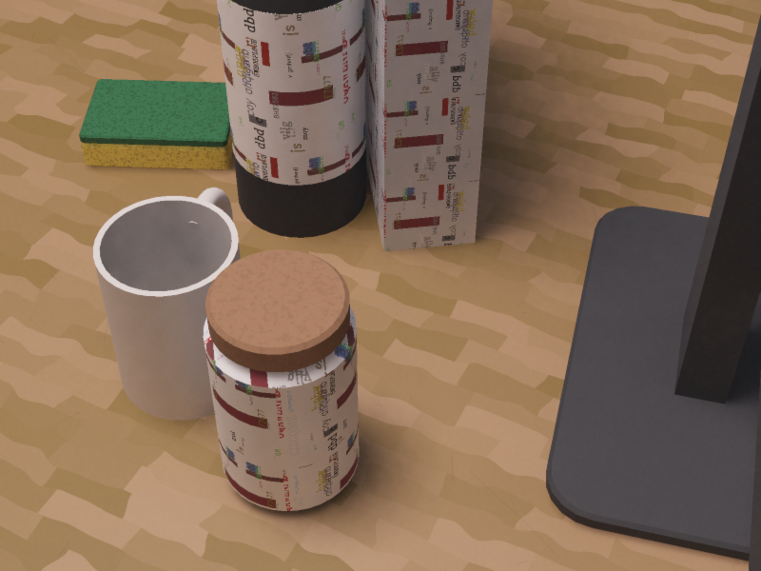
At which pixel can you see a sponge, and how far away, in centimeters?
(158, 125), 75.3 centimeters

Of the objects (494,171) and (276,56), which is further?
(494,171)

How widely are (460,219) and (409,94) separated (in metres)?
0.094

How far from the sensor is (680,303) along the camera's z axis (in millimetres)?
672

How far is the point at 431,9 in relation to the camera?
60.1 cm

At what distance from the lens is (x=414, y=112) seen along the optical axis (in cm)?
64.4

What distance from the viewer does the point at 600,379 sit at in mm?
635

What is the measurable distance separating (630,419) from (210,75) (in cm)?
37.4

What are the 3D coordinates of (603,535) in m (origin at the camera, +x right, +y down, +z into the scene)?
(0.103, 0.115, 0.583)

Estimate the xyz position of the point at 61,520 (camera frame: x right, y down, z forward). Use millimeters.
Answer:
(-149, 109, 589)

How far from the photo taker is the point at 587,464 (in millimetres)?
598

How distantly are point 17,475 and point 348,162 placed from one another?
241 mm

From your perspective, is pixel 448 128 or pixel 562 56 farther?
pixel 562 56

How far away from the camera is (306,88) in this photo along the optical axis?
0.647m

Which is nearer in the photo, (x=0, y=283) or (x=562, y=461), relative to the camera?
(x=562, y=461)

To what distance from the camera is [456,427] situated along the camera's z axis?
626mm

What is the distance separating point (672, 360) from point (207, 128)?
11.92 inches

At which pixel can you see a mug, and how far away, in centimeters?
(170, 319), 57.6 centimeters

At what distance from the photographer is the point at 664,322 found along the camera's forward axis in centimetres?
66.2
